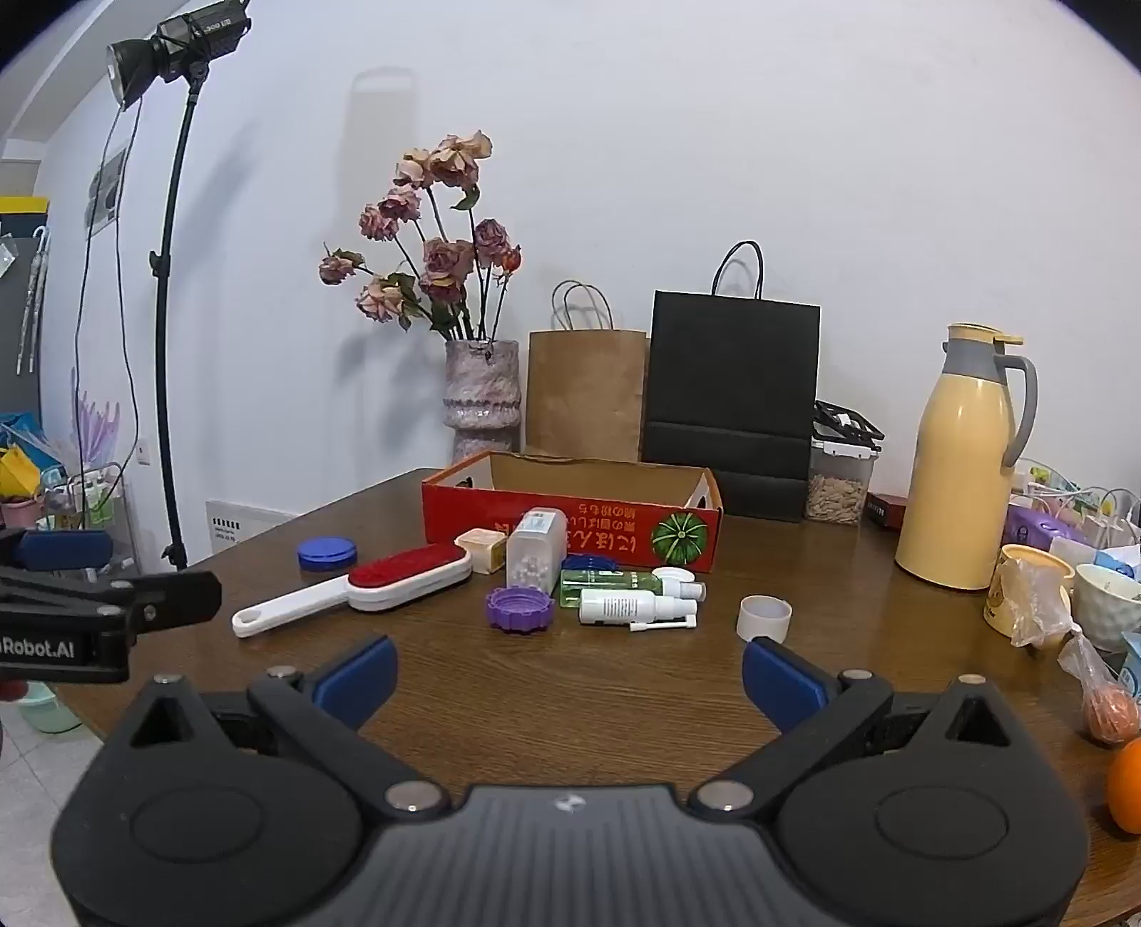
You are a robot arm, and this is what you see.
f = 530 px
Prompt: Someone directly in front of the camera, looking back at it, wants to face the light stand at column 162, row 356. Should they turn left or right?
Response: right

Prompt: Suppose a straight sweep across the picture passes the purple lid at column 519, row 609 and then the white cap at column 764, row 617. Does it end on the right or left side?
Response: right

